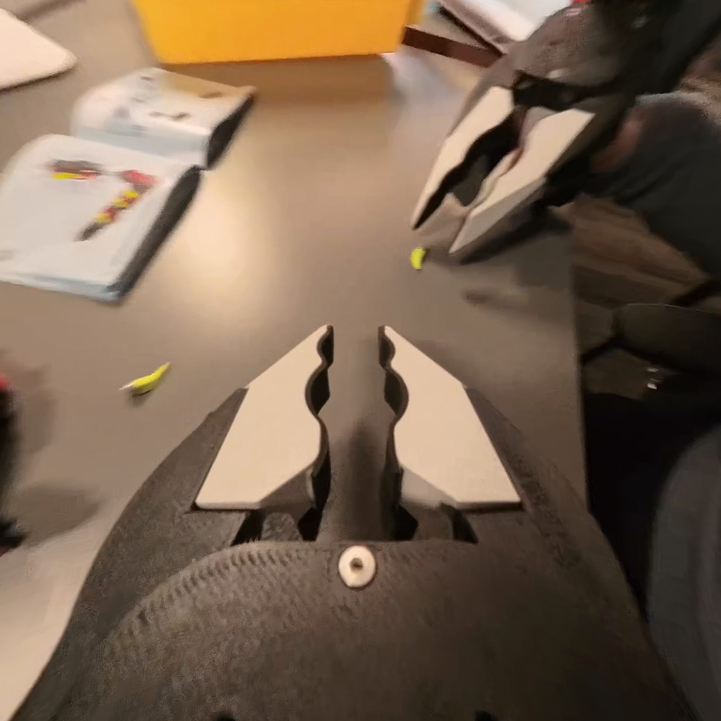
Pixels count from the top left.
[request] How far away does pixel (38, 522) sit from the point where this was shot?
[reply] Approximately 13.2 cm
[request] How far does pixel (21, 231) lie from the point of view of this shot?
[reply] Approximately 19.2 cm
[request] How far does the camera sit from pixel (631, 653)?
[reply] Approximately 4.4 cm
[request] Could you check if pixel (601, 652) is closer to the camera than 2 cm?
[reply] No
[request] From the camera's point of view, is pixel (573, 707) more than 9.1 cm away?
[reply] No
